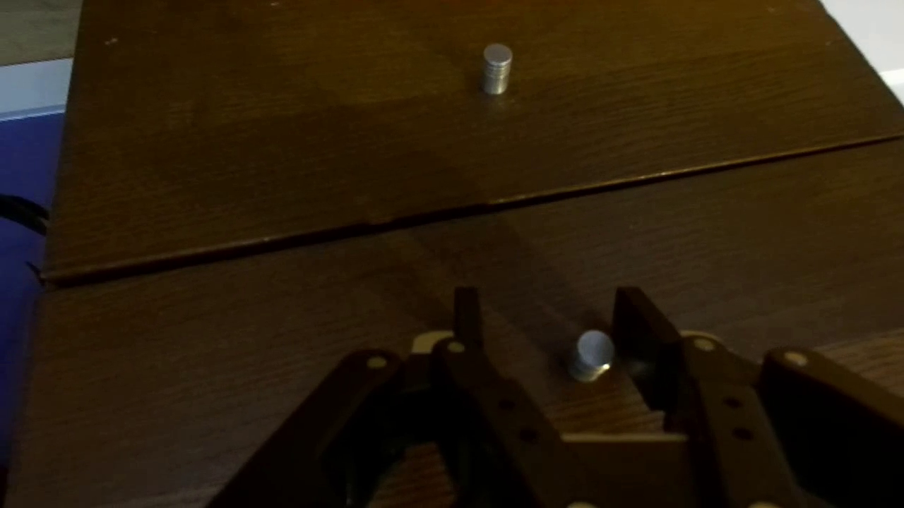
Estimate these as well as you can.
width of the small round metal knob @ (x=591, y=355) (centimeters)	1.2
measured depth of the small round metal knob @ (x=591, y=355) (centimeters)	15.1
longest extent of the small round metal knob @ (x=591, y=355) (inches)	0.7
